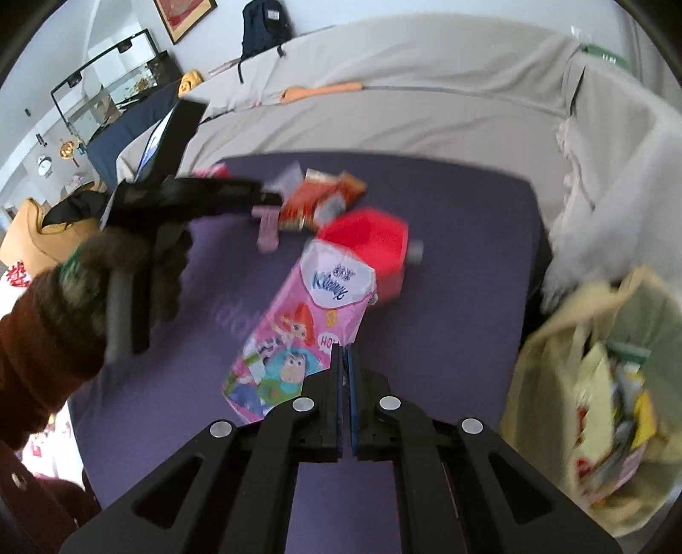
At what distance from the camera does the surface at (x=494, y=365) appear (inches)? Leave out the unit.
5.3
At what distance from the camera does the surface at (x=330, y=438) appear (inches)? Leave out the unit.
2.6
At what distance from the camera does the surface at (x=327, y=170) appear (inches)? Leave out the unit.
12.7
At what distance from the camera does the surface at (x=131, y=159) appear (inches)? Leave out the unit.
47.6
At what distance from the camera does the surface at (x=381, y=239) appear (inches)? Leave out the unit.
8.0
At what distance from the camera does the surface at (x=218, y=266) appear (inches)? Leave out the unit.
9.9
